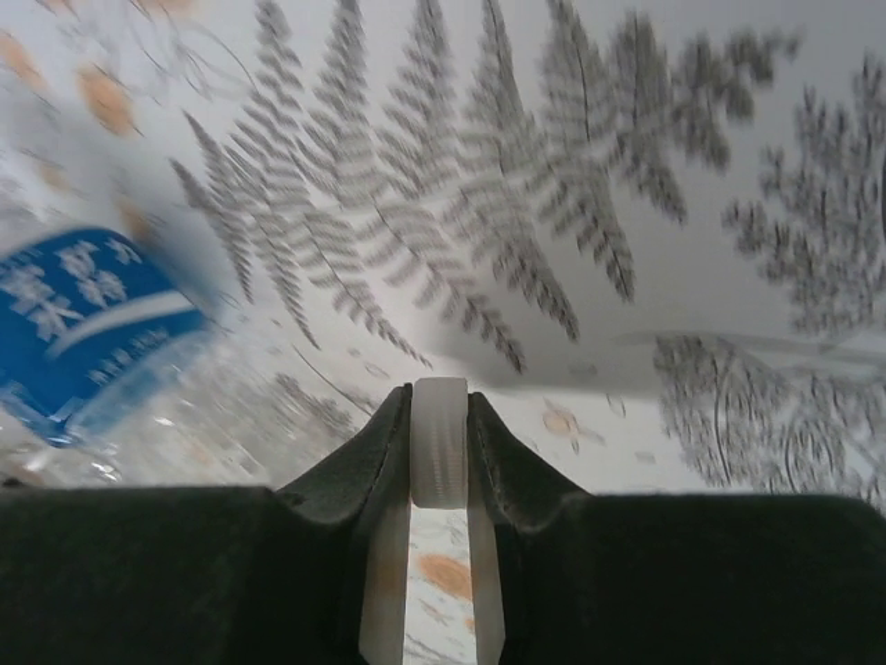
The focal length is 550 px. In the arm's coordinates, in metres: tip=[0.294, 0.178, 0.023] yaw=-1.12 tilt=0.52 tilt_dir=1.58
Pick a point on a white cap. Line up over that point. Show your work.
White cap: pixel (440, 441)
Going straight down, the gripper lands at: (458, 375)
Gap right in the image: about 0.009 m (measured in the arm's xy plane; from this camera angle, the point appears left of the landing spot)
Gap up in the image: about 0.003 m
Image right, in the arm's axes = (cos(yaw), sin(yaw)) = (cos(-1.12), sin(-1.12)) = (0.436, -0.900)
Image up, in the arm's axes = (-sin(yaw), cos(yaw)) = (0.900, 0.436)
Move = gap right * image right + gap up * image up = 0.009 * (0.436, -0.900) + 0.003 * (0.900, 0.436) = (0.007, -0.007) m
New position = tip + move = (0.294, 0.178) + (0.007, -0.007) = (0.301, 0.171) m
Distance to move = sqrt(0.007^2 + (-0.007)^2) = 0.010 m
Lined up before the move (within 0.02 m)? 0.010 < 0.02, so yes
